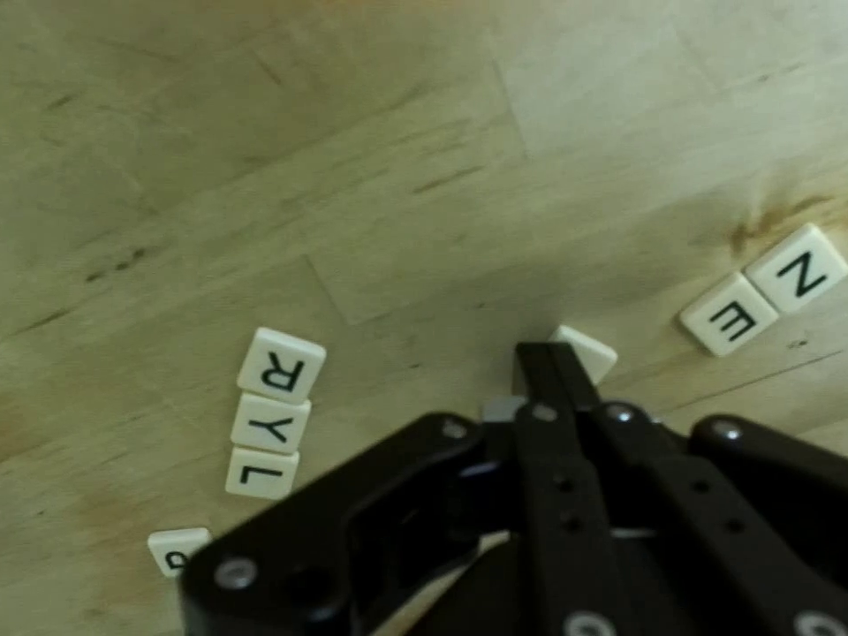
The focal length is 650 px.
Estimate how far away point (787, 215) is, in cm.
15.6
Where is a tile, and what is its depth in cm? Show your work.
Pixel: (730, 314)
Endpoints: (699, 339), (758, 293)
Size in the image = √((758 − 699)² + (339 − 293)²) = 75 px
Real size ≈ 1.8 cm
Distance = focal length × real size / size in the image = 650 × 1.8 / 75 = 15.6 cm
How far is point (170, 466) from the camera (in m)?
0.191
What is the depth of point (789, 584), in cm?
7.4
